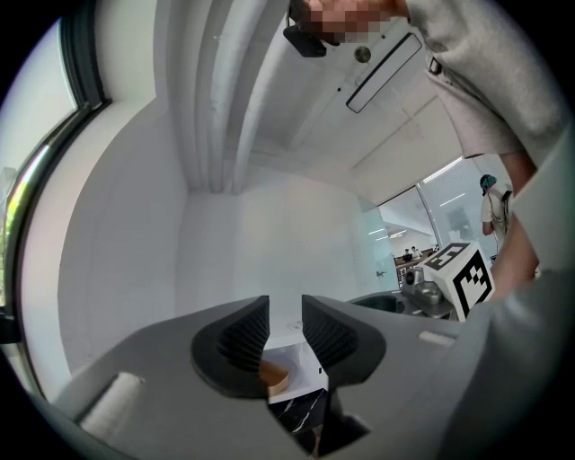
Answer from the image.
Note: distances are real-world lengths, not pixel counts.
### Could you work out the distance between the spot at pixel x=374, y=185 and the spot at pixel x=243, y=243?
9.4 ft.

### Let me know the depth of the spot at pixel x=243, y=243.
4.1 ft.

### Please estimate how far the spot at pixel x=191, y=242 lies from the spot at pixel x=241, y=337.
4.2 ft.

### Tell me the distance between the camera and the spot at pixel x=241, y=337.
0.2 ft.

